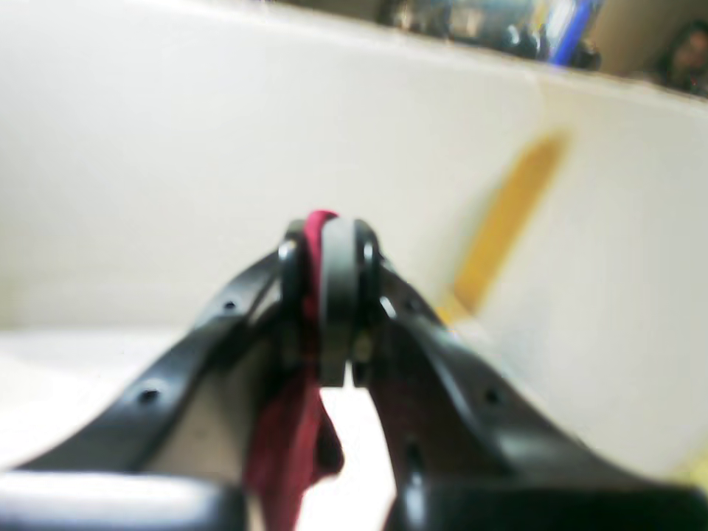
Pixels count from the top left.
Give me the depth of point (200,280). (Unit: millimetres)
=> 535 mm
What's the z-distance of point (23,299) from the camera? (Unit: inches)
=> 19.0 in
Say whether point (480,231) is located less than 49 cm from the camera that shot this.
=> no
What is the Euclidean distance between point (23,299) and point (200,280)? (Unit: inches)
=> 8.9 in
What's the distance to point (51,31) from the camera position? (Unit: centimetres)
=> 35.6 cm
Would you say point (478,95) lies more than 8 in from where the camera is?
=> yes
